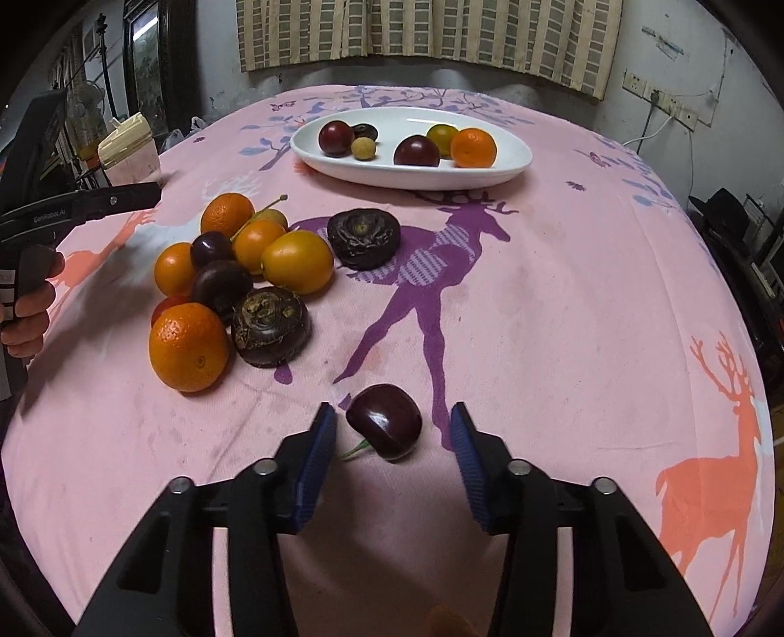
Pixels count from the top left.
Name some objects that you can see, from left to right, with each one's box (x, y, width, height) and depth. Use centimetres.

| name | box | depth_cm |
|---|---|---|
| dark purple grape | [190, 231, 45, 39] | 14.7 |
| dark brown water chestnut | [191, 260, 62, 65] | 13.7 |
| dark brown water chestnut | [231, 286, 81, 82] | 13.4 |
| green fruit | [253, 208, 36, 23] | 18.7 |
| white oval plate | [290, 106, 243, 85] | 33.6 |
| dark purple grape | [318, 120, 36, 37] | 25.5 |
| dark brown water chestnut | [327, 208, 74, 62] | 17.2 |
| dark brown water chestnut | [343, 384, 79, 77] | 10.8 |
| dark brown water chestnut | [351, 123, 27, 19] | 27.7 |
| small yellow-brown fruit | [351, 137, 25, 24] | 25.4 |
| dark purple grape | [393, 135, 48, 32] | 21.3 |
| green fruit | [426, 124, 33, 35] | 25.6 |

